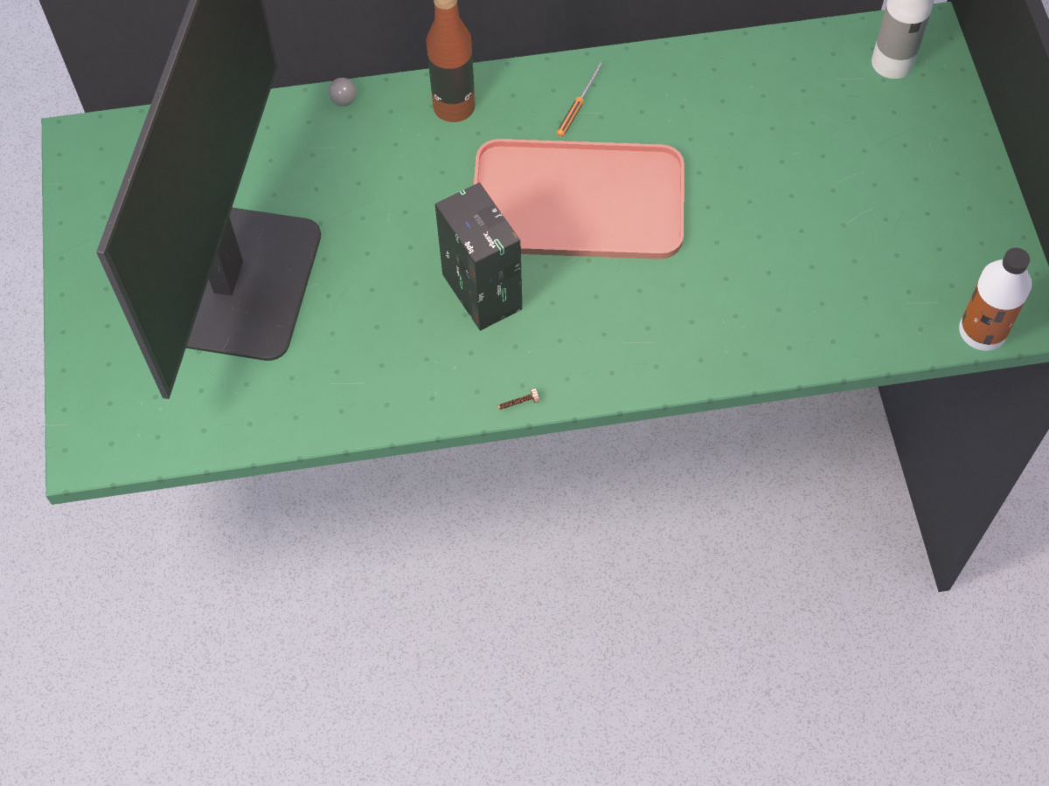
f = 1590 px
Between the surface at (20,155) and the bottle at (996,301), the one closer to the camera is the bottle at (996,301).
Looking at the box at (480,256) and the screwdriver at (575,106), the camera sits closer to the box.
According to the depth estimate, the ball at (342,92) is 2.20 meters from the camera.
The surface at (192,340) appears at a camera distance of 2.05 meters.
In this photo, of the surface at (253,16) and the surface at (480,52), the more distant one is the surface at (480,52).
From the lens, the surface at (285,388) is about 2.02 meters away.
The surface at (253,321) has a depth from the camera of 2.06 meters.
